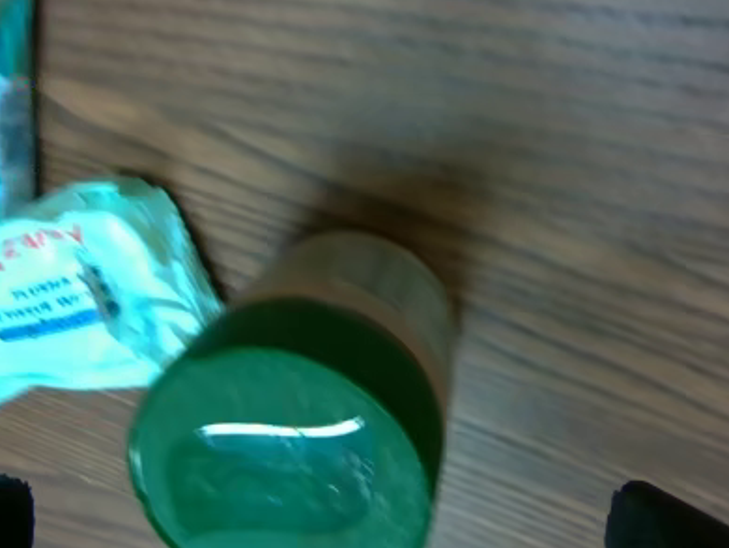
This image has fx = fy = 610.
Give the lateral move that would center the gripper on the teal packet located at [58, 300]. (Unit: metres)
Left 0.083 metres.

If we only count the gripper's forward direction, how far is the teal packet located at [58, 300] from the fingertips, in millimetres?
99 millimetres.

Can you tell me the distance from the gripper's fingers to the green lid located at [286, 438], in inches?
0.7 inches.

